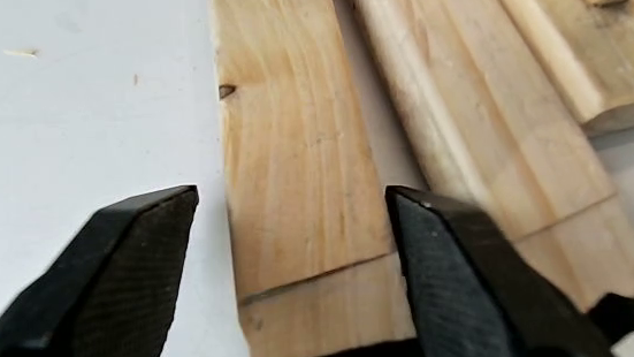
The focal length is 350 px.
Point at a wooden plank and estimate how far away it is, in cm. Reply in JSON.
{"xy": [495, 138], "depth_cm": 9.3}
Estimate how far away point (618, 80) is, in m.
0.096
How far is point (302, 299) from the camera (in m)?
0.080
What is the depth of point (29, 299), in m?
0.055
